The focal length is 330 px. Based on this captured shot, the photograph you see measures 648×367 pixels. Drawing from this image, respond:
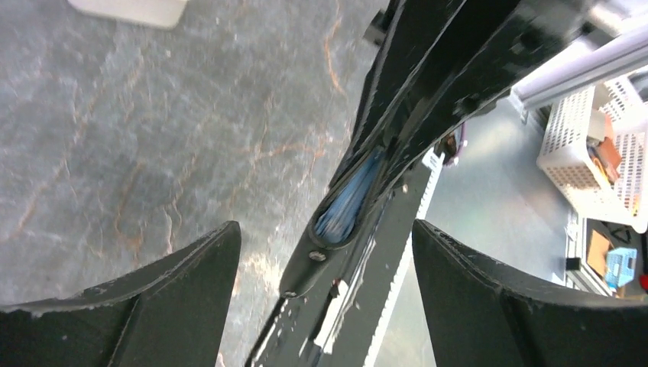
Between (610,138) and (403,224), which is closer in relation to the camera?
(403,224)

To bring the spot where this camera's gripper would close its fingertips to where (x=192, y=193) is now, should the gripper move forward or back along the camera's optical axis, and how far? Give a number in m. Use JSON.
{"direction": "forward", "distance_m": 0.150}

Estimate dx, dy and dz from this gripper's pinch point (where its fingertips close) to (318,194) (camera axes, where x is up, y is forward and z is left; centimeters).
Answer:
(0.7, 22.5, 1.1)

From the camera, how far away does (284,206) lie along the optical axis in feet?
1.141

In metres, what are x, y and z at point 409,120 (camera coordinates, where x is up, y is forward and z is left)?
(0.029, 0.150, -0.037)

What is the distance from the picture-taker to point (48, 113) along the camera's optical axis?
0.833ft

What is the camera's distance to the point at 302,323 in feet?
1.074

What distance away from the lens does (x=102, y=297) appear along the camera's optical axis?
6.9cm

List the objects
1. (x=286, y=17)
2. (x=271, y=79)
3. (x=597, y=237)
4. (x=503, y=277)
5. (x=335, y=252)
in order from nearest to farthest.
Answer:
(x=503, y=277) → (x=335, y=252) → (x=271, y=79) → (x=286, y=17) → (x=597, y=237)

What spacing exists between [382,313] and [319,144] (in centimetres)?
21.0

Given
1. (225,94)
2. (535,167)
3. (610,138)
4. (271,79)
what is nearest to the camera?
(225,94)

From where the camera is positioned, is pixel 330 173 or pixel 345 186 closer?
pixel 345 186

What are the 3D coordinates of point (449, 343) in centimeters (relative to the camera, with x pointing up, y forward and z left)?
(-4.9, 10.2, -3.7)

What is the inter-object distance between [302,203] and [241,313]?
0.125 m

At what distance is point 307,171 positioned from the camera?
37.4cm

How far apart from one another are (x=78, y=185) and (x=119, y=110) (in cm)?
7.2

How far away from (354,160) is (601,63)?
70.1cm

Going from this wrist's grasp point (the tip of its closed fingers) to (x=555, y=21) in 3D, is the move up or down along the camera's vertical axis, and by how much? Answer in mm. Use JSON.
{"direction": "up", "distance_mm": 72}

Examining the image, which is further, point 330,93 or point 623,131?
point 623,131

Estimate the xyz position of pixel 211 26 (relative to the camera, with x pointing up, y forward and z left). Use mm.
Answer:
(169, 350, 126)

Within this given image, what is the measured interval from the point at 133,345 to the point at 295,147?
31.4cm

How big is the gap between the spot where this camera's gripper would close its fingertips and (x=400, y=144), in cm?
5.1

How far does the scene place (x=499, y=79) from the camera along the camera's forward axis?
0.412 ft

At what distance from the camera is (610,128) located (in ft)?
2.482

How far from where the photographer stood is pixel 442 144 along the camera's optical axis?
528 millimetres

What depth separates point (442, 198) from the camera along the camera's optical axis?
49.2cm

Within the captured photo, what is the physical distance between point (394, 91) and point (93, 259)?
25.1 cm
